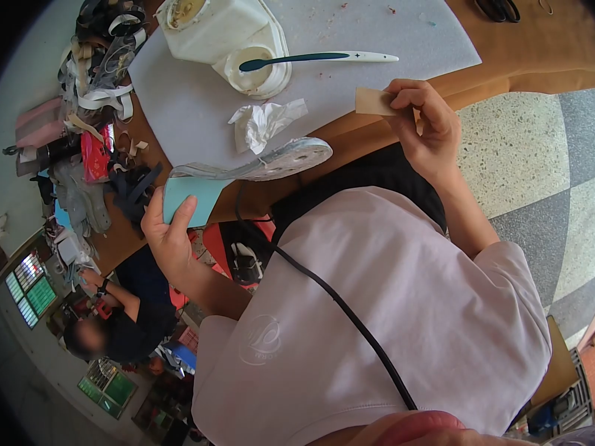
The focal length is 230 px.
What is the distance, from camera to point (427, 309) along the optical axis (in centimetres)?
14.5

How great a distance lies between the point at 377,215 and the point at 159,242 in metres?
0.227

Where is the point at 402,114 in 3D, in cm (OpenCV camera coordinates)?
(9.9, -10.8, 18.9)

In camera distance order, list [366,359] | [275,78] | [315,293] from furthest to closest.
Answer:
[275,78]
[315,293]
[366,359]

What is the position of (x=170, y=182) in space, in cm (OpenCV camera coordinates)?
(-12.0, -3.9, 19.0)

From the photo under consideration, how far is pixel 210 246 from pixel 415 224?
70.8 centimetres

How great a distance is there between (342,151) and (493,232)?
281 millimetres

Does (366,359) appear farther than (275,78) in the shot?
No

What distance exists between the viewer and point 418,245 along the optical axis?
0.181 metres

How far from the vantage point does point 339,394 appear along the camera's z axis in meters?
0.119

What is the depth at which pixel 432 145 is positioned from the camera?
177 mm

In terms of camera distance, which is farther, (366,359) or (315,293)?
(315,293)

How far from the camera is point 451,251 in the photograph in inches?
7.09

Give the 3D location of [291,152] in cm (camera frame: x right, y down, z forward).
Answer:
(-0.4, -4.1, 12.9)

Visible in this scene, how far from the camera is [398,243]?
18.6 centimetres

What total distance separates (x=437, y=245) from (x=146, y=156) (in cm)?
51.6

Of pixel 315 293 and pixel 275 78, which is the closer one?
pixel 315 293

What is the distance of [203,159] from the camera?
1.069ft

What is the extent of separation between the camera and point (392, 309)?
15.1 centimetres

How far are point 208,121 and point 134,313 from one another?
39.16 inches

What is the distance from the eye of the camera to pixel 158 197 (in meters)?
0.200

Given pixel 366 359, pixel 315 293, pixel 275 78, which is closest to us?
pixel 366 359

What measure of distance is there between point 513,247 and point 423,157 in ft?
0.527
